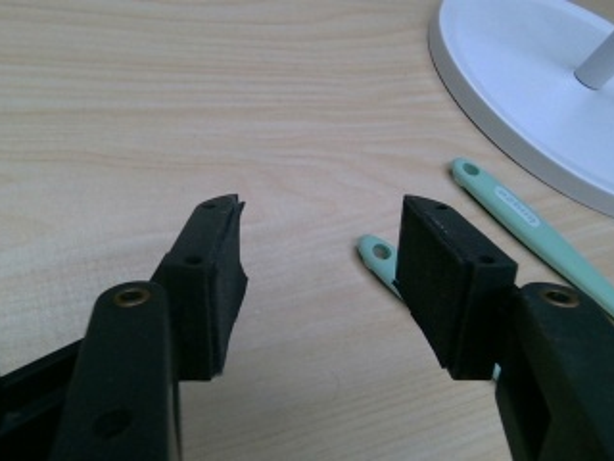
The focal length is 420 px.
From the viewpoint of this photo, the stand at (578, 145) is 227 mm away.
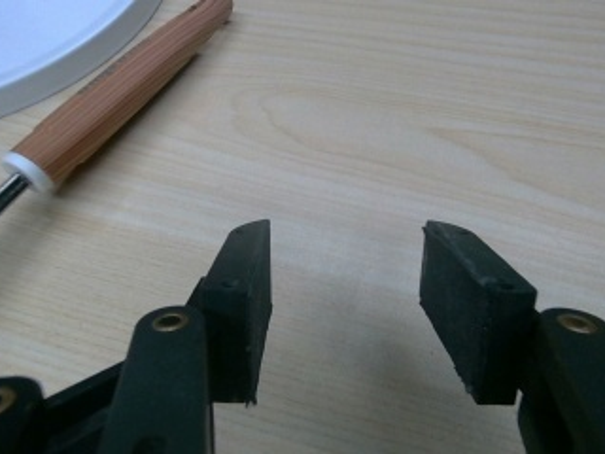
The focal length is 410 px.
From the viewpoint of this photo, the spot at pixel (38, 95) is 179 mm away.
